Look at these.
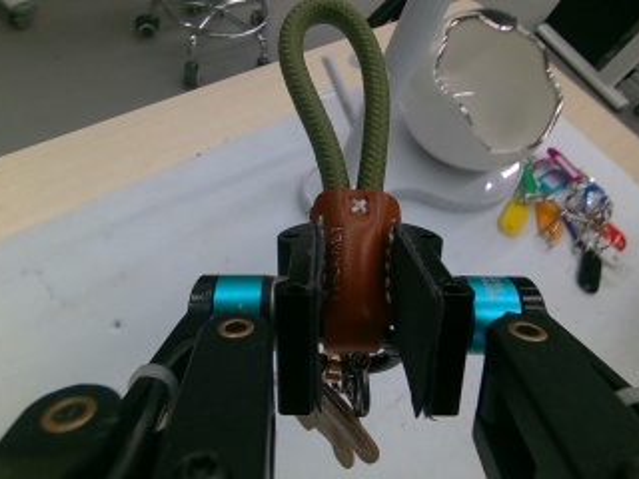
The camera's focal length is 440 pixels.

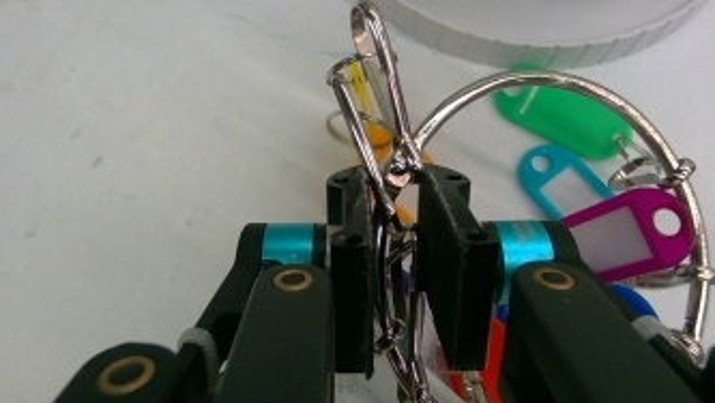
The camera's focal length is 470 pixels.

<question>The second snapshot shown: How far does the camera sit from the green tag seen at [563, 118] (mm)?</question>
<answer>162</answer>
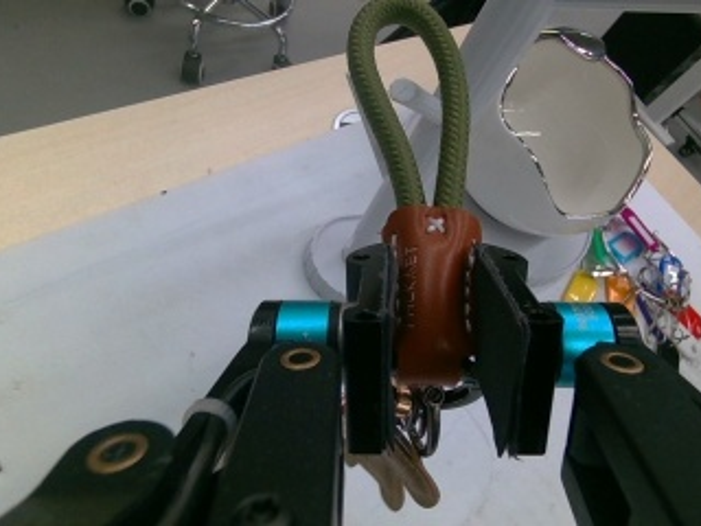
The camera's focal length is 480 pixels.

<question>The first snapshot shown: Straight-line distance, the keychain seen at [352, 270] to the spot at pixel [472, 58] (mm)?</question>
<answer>364</answer>
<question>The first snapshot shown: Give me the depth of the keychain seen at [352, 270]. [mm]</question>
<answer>92</answer>
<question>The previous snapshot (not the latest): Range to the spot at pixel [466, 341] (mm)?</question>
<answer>82</answer>
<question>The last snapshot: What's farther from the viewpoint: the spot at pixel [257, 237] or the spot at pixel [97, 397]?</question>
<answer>spot at pixel [257, 237]</answer>
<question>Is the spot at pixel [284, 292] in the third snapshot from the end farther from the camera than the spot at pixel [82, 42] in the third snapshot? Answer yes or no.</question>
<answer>No</answer>
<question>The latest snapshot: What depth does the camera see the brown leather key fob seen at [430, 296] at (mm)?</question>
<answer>90</answer>
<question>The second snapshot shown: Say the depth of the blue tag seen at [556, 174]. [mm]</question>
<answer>159</answer>
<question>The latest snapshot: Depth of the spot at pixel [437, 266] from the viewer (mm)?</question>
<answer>91</answer>
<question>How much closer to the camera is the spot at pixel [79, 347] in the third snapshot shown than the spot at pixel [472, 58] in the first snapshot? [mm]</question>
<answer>157</answer>
